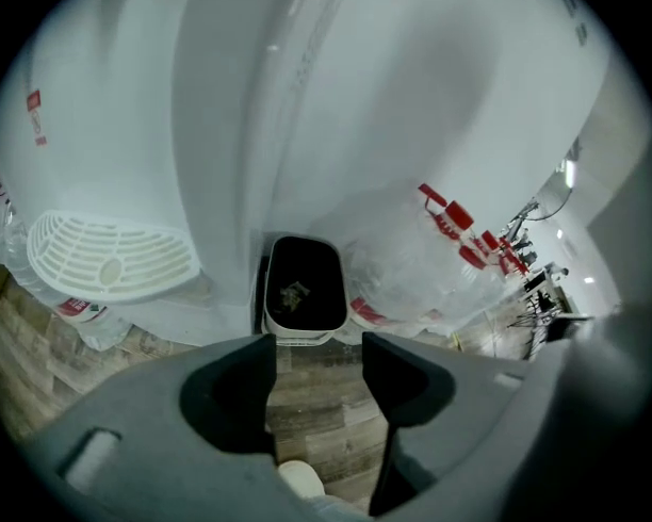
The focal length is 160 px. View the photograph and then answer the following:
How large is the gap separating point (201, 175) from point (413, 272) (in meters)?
0.300

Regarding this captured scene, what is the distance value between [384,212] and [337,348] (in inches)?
18.44

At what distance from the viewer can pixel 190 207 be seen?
50 mm

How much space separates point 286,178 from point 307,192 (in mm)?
59

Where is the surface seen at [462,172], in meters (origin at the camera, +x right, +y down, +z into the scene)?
(0.373, -0.239, 0.325)

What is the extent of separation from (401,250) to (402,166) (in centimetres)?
20.3

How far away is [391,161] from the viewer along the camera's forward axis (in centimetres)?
30.8

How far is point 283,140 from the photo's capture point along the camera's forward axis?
249 mm

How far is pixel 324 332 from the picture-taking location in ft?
1.424

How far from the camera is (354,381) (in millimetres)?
471

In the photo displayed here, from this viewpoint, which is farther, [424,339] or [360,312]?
[424,339]

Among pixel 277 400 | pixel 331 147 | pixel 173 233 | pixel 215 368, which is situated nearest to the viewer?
pixel 215 368

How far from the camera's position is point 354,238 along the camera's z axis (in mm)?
485

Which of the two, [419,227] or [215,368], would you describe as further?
[419,227]

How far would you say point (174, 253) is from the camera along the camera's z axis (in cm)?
7.9

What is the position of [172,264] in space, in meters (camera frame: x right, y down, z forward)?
(-0.094, 0.003, 0.076)

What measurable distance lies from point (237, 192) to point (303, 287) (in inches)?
15.51

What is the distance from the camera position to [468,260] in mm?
214

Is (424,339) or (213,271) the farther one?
(424,339)

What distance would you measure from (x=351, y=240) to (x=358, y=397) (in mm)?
527

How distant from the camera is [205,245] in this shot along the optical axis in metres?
0.068

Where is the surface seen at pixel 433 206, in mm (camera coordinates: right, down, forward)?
(253, -128, 329)

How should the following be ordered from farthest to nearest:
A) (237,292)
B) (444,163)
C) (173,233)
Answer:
(444,163) > (237,292) > (173,233)
